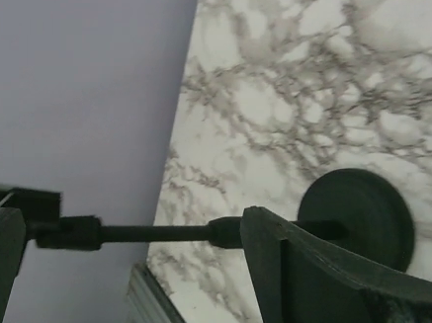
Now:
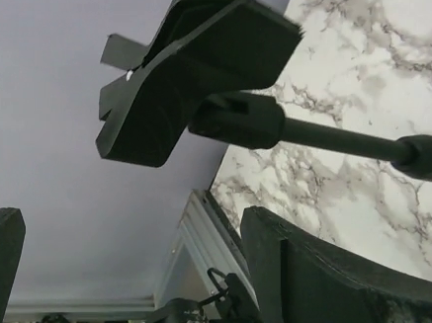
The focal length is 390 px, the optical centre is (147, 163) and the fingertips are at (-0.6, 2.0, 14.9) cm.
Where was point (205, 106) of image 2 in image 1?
[42, 231]
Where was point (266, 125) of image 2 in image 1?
[88, 235]
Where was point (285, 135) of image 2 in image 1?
[106, 238]
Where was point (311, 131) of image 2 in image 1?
[129, 232]
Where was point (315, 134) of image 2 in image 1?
[134, 233]
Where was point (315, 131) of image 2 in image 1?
[133, 231]
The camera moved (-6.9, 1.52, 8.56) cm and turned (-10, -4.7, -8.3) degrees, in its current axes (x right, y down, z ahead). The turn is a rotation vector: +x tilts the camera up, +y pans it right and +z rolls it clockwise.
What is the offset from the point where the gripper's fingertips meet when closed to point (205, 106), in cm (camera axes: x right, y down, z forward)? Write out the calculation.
Match in image 1: (42, 231)
Lens distortion: small
Without the rotation = (42, 231) rotated by (10, 4.7, 8.3) degrees = (73, 149)
Shift in x = 73 − 205 = -132 px
Pixels from centre = 73 − 147 = -74 px
Depth = (focal length × move right − pixels from centre × move ahead) / shift = (390 × (-6.9) − (-74) × 8.56) / (-132) = (-2691 − (-633.44)) / (-132) = -2057.56 / (-132) = 15.6 cm
Right of the camera = (x − centre x) × depth / focal length = (205 − 147) × 15.6 / 390 = 2.3 cm
Down from the camera = (y − centre y) × depth / focal length = (106 − 163) × 15.6 / 390 = -2.3 cm
Offset = (right, down, depth) − fingertips = (2.3, -2.3, 15.6) − (-0.6, 2.0, 14.9) = (2.9, -4.3, 0.7) cm
If I closed now, would that point be between the fingertips? no
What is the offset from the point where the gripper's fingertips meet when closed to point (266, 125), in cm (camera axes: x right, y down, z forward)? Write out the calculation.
Match in image 1: (88, 235)
Lens distortion: small
Without the rotation = (88, 235) rotated by (10, 4.7, 8.3) degrees = (116, 159)
Shift in x = 116 − 266 = -150 px
Pixels from centre = 116 − 147 = -31 px
Depth = (focal length × move right − pixels from centre × move ahead) / shift = (390 × (-6.9) − (-31) × 8.56) / (-150) = (-2691 − (-265.36)) / (-150) = -2425.64 / (-150) = 16.2 cm
Right of the camera = (x − centre x) × depth / focal length = (266 − 147) × 16.2 / 390 = 4.9 cm
Down from the camera = (y − centre y) × depth / focal length = (125 − 163) × 16.2 / 390 = -1.6 cm
Offset = (right, down, depth) − fingertips = (4.9, -1.6, 16.2) − (-0.6, 2.0, 14.9) = (5.5, -3.6, 1.3) cm
If I closed now, would that point be between the fingertips? no
